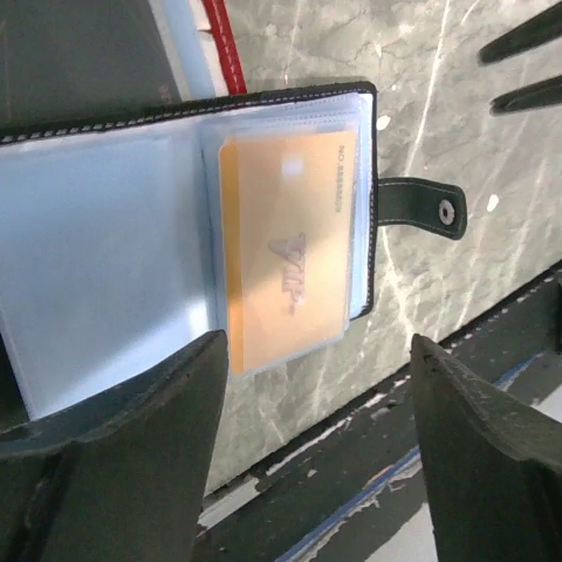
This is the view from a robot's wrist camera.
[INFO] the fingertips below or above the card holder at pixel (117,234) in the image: below
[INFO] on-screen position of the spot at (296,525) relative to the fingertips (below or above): below
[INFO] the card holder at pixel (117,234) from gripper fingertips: 6.5 cm
